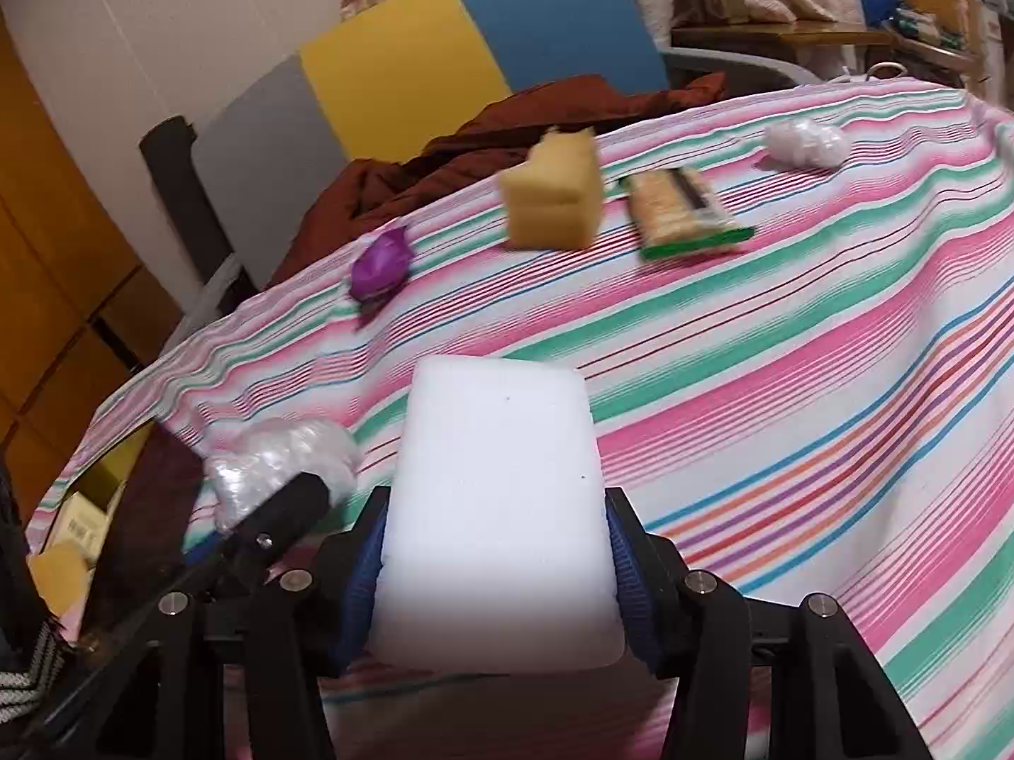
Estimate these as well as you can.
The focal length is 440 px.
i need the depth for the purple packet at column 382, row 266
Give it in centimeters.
27 centimeters

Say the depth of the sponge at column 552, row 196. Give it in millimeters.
226 millimeters

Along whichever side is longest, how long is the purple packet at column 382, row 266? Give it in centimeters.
5 centimeters

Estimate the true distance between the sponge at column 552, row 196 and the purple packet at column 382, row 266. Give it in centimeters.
12 centimeters

